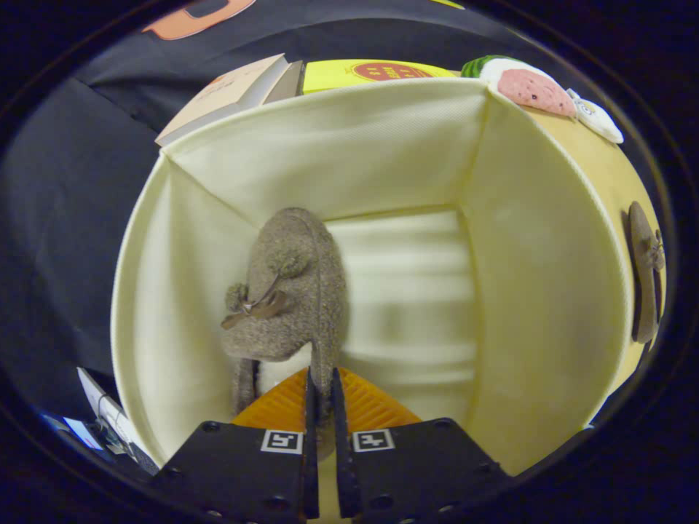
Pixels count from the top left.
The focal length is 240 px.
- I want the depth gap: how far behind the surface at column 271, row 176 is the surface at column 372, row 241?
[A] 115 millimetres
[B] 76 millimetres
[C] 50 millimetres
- B
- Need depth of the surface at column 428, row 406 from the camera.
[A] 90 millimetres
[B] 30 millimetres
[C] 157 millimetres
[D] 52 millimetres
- C
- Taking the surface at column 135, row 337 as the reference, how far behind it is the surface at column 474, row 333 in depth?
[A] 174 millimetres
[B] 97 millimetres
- B
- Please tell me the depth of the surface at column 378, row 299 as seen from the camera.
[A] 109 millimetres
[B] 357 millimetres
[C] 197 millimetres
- C
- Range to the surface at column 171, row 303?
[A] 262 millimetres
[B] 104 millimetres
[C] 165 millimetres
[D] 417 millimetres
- B
